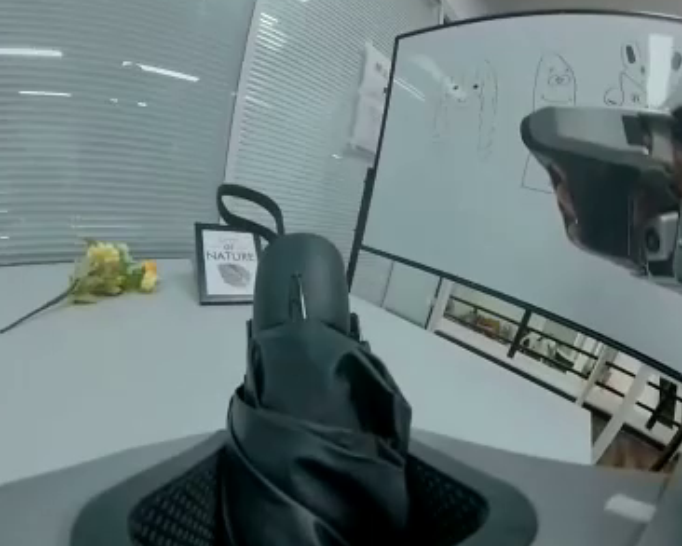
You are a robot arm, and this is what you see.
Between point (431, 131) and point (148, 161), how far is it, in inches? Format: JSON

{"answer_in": 35.7}

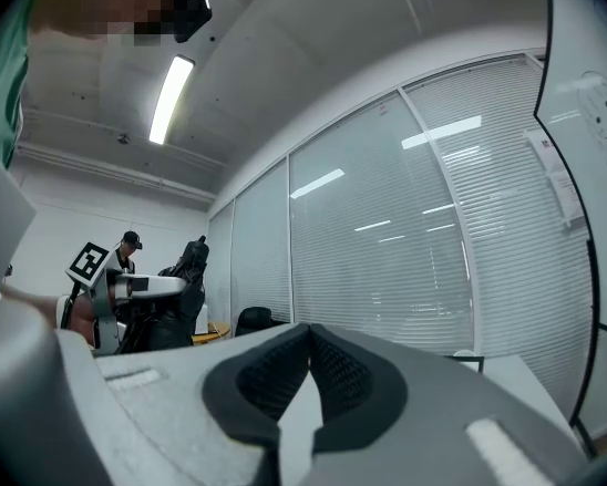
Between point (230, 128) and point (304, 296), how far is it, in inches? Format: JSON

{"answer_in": 112.3}

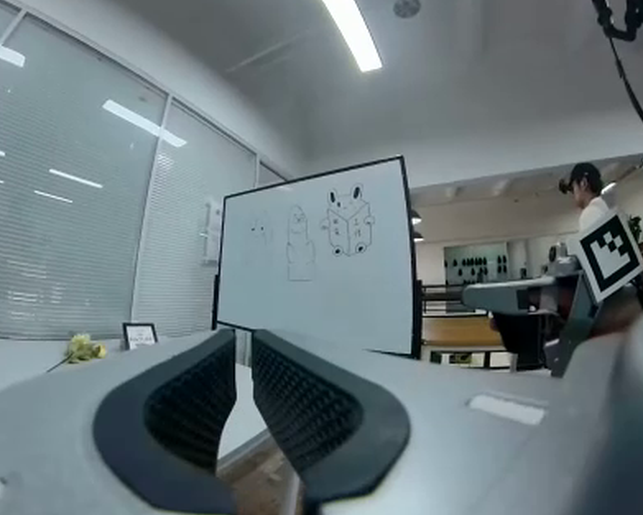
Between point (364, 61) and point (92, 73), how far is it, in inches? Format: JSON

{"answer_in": 80.3}

